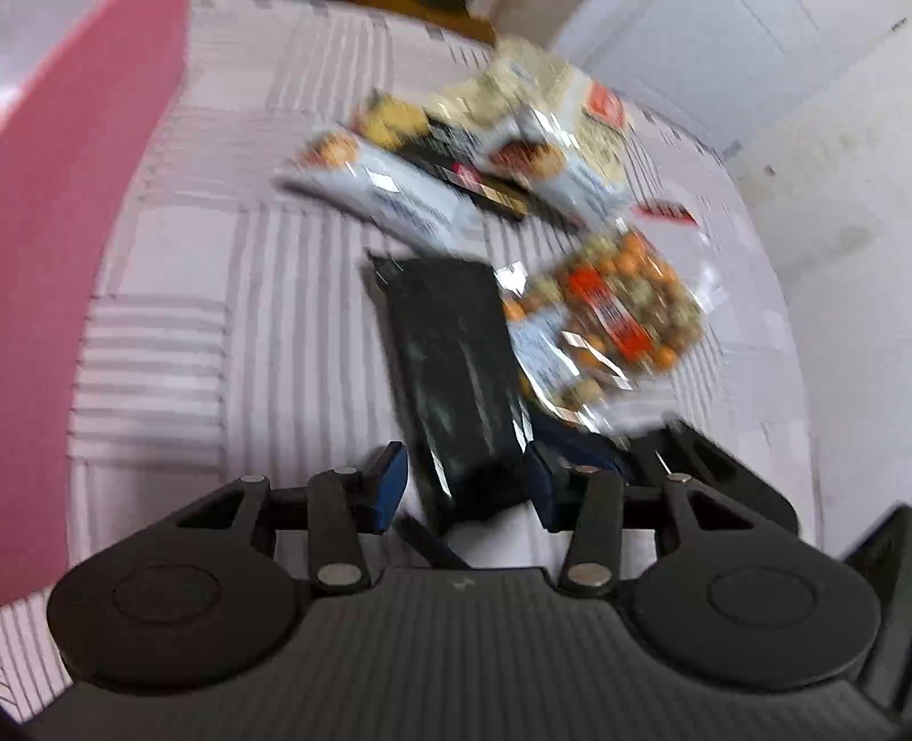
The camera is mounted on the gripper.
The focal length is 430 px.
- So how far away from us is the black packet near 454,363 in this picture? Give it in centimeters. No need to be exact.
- About 17 centimeters
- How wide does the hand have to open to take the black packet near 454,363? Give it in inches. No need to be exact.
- About 2 inches
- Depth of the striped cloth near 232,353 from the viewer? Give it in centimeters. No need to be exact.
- About 16 centimeters
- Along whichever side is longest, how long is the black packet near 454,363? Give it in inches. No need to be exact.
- About 4 inches
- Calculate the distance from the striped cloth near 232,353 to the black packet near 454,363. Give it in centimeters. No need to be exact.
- About 9 centimeters
